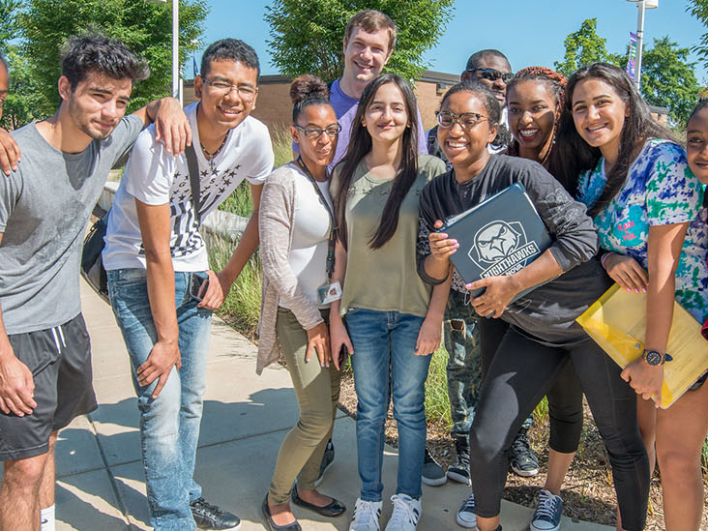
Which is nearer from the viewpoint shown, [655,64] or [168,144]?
[168,144]

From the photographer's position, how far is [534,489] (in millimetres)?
3458

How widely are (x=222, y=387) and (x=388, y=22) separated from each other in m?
2.63

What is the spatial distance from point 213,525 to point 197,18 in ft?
116

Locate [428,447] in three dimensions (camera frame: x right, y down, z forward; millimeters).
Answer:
(413, 997, 3966)

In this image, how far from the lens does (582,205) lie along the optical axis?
2.56 meters

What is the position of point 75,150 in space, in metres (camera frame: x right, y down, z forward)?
(-0.96, -0.40, 2.53)

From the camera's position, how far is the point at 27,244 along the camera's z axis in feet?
8.01

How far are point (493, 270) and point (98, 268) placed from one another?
1611 millimetres

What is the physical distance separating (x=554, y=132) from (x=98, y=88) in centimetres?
173

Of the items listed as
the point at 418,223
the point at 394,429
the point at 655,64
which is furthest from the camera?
the point at 655,64

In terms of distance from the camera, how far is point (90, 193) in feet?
8.50

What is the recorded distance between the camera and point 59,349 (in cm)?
256

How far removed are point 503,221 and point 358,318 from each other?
2.46 ft

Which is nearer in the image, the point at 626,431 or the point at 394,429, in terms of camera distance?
the point at 626,431

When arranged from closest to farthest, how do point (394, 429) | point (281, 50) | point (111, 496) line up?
point (111, 496) → point (394, 429) → point (281, 50)

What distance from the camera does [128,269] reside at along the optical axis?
2.91m

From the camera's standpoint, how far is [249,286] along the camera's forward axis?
6.68 m

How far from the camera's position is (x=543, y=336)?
264 cm

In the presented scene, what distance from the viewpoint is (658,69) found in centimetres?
6138

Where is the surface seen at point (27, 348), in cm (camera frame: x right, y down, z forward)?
(-110, 28, 248)

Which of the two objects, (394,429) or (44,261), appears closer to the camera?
(44,261)

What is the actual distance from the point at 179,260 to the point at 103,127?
698 mm
